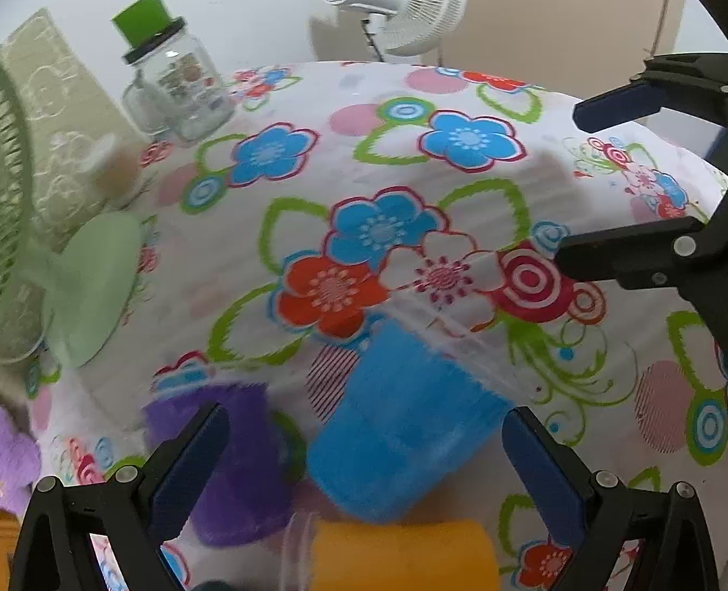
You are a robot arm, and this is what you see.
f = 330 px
I need the depth offset of the spot at (102,414) relative to the spot at (482,554), please. Answer in metres. Number only.
0.107
what is distance of the tipped blue cup near (399,430) to the camera
Answer in metres. Number only.
0.111
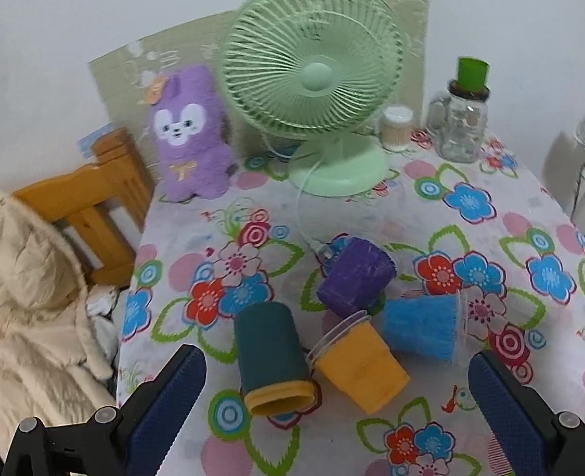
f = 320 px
what is distance of the purple cup near (356,276) to the camera
Answer in metres. Number only.
0.322
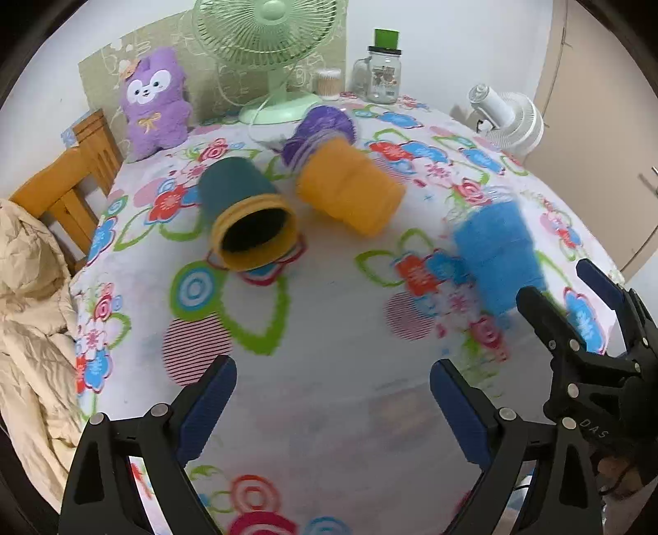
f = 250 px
what is distance of the spot at (285,424) to the camera
Answer in metres. Number only.
0.135
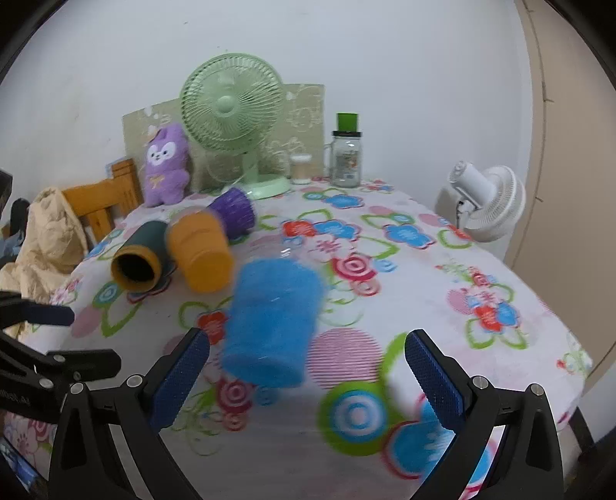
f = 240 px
what is distance of the white fan near (489,200) to the camera
Answer in metres. Number only.
0.572
